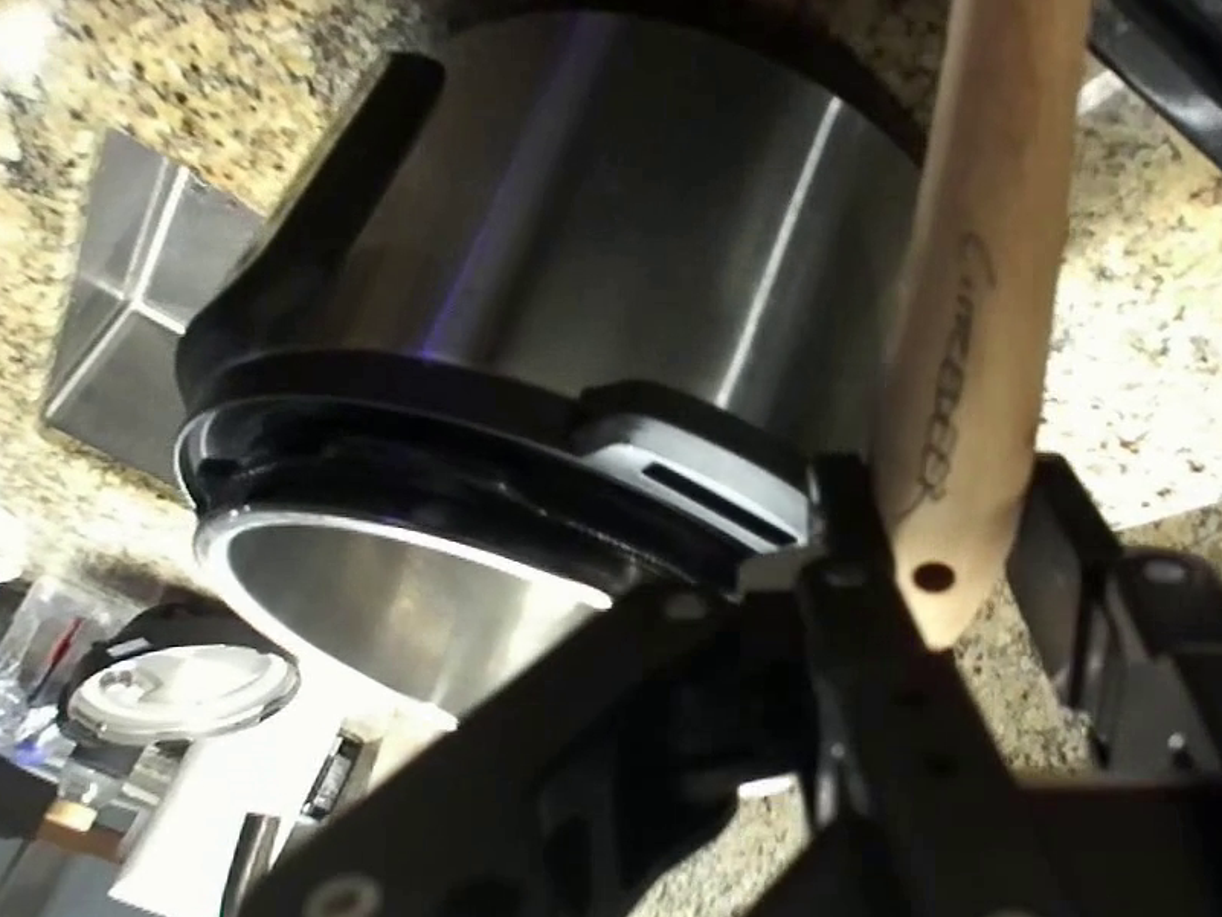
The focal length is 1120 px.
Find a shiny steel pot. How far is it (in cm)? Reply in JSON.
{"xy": [546, 322], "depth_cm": 28.5}
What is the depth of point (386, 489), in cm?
27.8
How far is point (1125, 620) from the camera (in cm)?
12.2
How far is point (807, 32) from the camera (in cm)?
37.6
